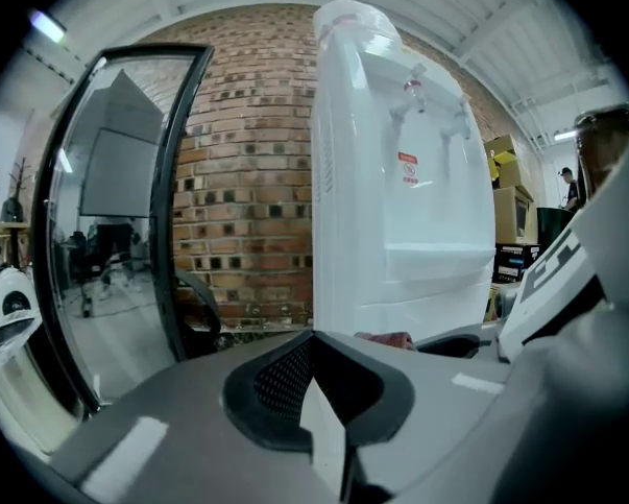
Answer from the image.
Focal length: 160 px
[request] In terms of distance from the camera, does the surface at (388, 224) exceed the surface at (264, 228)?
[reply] No
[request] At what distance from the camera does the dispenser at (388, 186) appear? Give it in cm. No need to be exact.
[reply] 18 centimeters
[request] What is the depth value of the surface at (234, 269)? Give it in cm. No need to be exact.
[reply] 53 centimeters
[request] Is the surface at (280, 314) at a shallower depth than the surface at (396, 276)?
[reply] No
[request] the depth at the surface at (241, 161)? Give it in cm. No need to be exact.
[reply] 50 centimeters
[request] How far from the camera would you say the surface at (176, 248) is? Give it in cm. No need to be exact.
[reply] 48 centimeters
